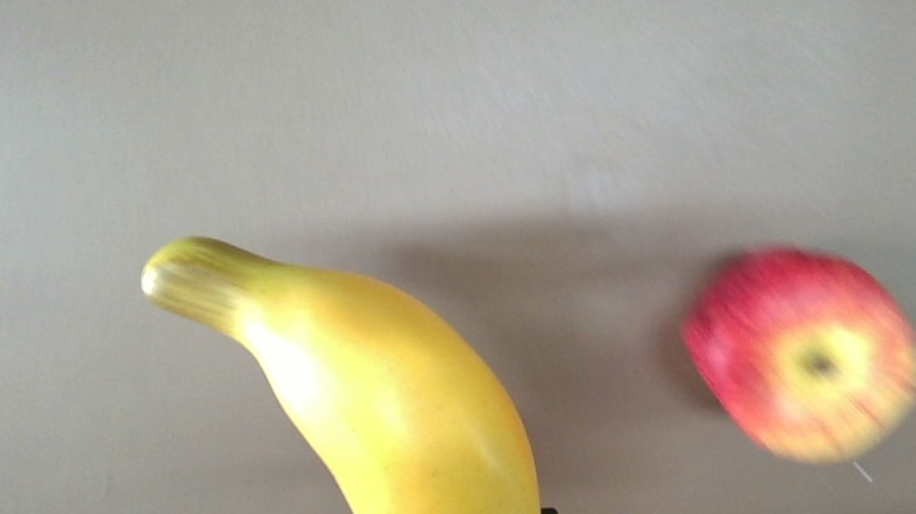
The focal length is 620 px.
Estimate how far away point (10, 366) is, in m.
0.26
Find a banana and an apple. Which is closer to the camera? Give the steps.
Banana: pixel (399, 407), depth: about 11.2 cm
Apple: pixel (802, 345), depth: about 19.0 cm
Compare the depths: 11.2 < 19.0
Closer to the camera: banana
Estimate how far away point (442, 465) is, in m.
0.11
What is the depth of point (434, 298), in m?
0.25
